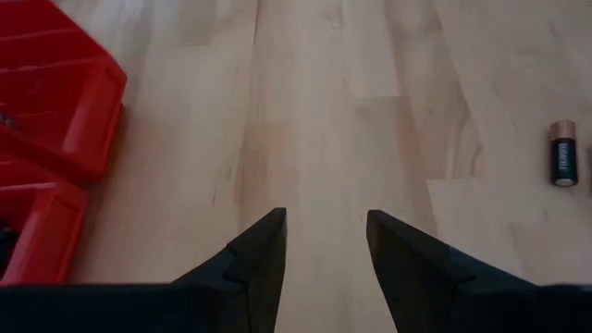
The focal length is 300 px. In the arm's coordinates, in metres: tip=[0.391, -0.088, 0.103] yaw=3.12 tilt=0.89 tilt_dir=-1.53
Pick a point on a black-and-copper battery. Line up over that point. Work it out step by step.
Black-and-copper battery: at (561, 130)
Going straight down, the gripper lands at: (324, 276)
Error right in the picture ≈ 0.175 m
Error up in the picture ≈ 0.095 m
Picture right, in the arm's axes = (cos(yaw), sin(yaw)) = (cos(3.12), sin(3.12)) = (-1.000, 0.022)
Picture up, in the arm's axes = (-sin(yaw), cos(yaw)) = (-0.022, -1.000)
Move = error right · picture right + error up · picture up = 0.175 · (-1.000, 0.022) + 0.095 · (-0.022, -1.000) = (-0.177, -0.091) m
New position = tip + move = (0.391, -0.088) + (-0.177, -0.091) = (0.214, -0.179) m
Distance to move = √((-0.177)² + (-0.091)²) = 0.199 m
Lined up before the move (within 0.02 m)? 0.199 ≥ 0.02, so no
